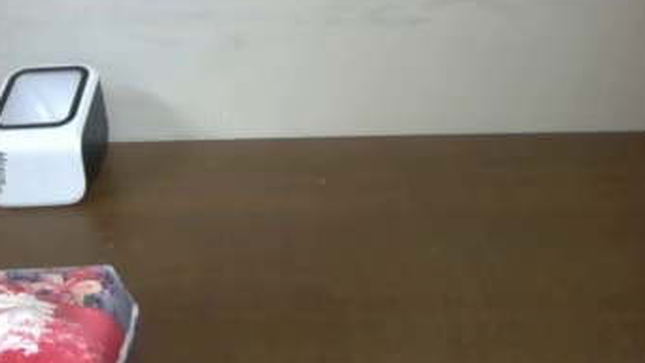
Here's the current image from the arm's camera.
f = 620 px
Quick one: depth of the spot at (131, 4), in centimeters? 58.1 cm.
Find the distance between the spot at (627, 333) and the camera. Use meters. 0.365 m.
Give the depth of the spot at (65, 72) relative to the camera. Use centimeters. 56.0 cm.
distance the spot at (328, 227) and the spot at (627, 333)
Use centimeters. 21.4 cm.
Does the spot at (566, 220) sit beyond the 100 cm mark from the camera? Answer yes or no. No.
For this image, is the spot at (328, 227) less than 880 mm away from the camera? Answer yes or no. Yes.
